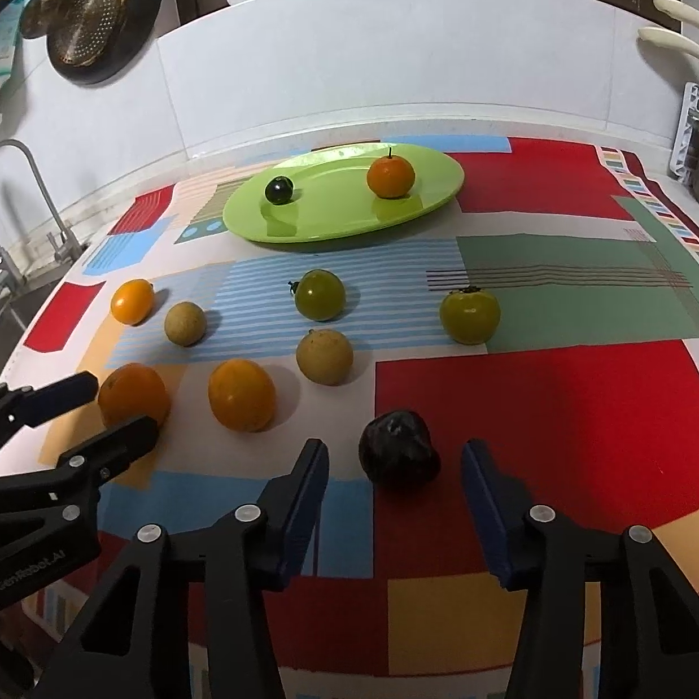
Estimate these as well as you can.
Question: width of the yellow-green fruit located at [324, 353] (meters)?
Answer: 0.026 meters

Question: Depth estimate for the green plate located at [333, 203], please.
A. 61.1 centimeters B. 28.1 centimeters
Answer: B.

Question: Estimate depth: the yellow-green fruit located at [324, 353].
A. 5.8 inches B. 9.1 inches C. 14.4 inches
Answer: A.

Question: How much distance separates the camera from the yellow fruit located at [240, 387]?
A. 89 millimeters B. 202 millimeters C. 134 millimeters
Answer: C.

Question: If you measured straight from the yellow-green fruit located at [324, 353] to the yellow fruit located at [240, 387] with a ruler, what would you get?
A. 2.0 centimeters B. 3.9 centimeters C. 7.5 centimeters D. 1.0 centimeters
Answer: B.

